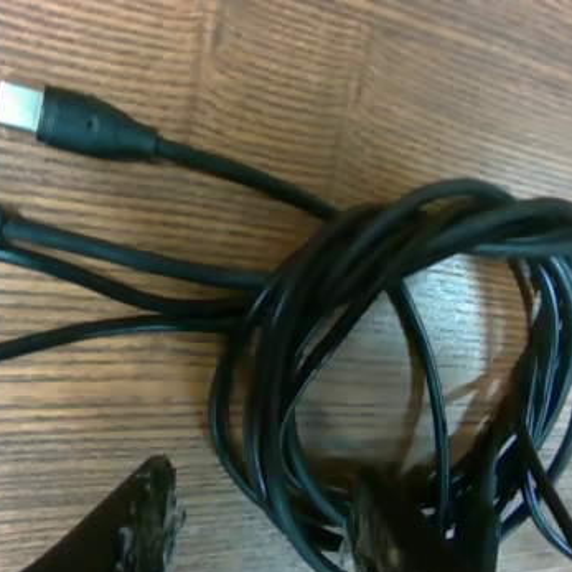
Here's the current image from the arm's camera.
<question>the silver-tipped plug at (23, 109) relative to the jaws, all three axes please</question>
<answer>left 1.7 in, up 2.4 in, forward 1.3 in</answer>
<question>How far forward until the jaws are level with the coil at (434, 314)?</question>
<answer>2.4 in</answer>
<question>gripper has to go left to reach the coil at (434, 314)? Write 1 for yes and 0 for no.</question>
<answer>0</answer>
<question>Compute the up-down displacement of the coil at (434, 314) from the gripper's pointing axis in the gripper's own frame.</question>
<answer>up 0.1 in</answer>
